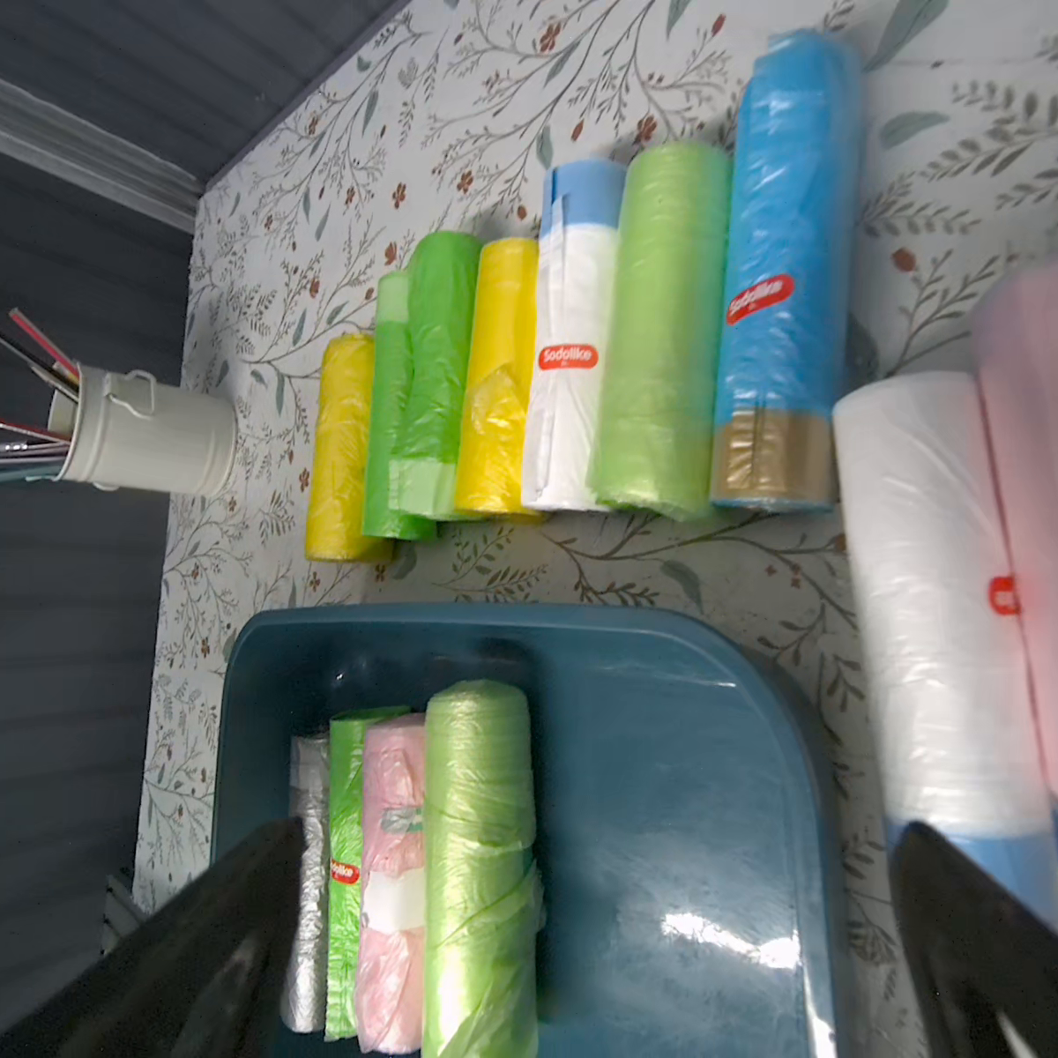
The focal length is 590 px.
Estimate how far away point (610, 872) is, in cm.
26.2
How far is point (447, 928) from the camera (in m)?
0.246
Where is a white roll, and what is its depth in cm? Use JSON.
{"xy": [923, 526], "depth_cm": 16.9}
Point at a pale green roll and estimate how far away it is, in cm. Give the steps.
Location: (670, 266)
Opposite edges: (649, 508), (672, 144)
Size in pixels = √((672 - 649)² + (508 - 144)²) = 365 px
True size ≈ 13.1 cm
Depth = focal length × true size / size in pixels = 590 × 13.1 / 365 = 21.2 cm
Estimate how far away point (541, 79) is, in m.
0.346
